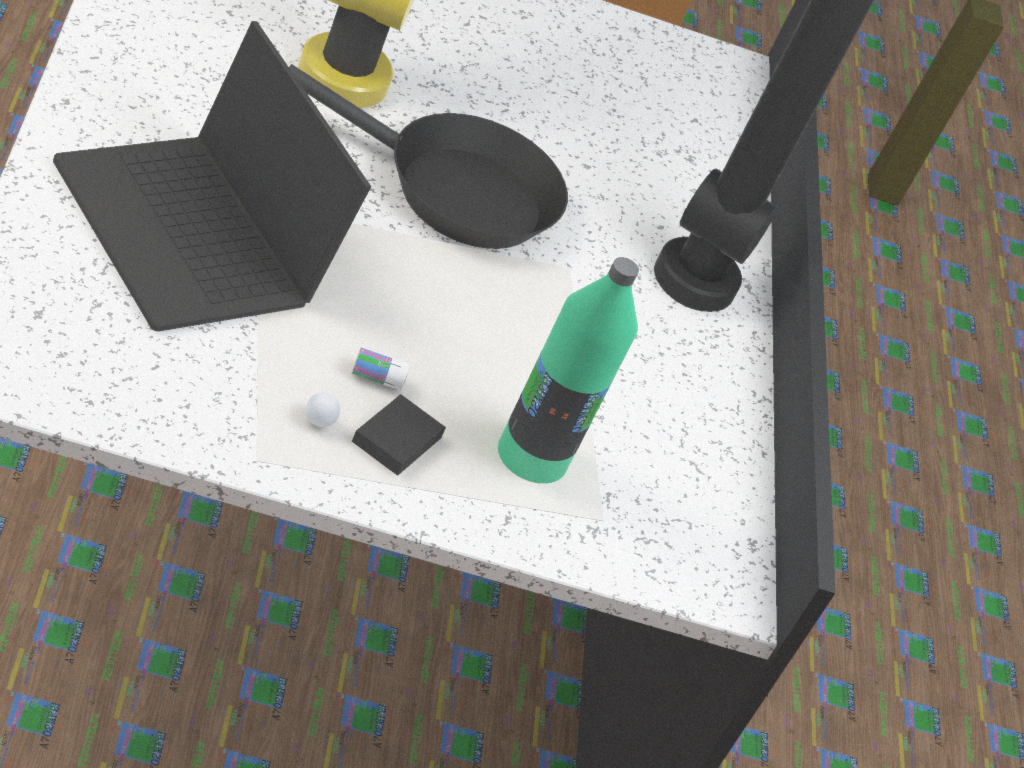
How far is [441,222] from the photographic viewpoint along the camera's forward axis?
110.74 inches

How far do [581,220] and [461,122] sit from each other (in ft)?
0.683

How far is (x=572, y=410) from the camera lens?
8.186ft

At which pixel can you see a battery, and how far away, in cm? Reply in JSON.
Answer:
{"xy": [380, 368], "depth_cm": 258.6}

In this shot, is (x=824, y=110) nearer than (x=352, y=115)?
No

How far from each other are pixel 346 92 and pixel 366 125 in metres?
0.091

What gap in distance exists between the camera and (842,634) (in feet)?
11.959

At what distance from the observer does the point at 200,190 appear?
272.7 cm

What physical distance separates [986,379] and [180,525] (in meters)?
1.708

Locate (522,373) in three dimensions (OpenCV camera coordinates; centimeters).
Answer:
(1.3, -1.3, 270.4)

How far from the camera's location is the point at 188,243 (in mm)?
2652

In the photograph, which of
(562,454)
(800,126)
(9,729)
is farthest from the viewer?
(9,729)

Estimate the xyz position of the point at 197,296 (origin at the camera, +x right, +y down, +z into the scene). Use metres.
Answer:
(-0.369, -0.103, 2.593)

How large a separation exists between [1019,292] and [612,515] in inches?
85.13

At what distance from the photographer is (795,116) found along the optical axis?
8.906 ft

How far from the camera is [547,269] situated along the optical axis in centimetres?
286.1

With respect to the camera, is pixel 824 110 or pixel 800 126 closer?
pixel 800 126

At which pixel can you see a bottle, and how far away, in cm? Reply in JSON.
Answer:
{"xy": [571, 376], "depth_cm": 246.2}

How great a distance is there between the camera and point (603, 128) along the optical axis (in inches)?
123.07
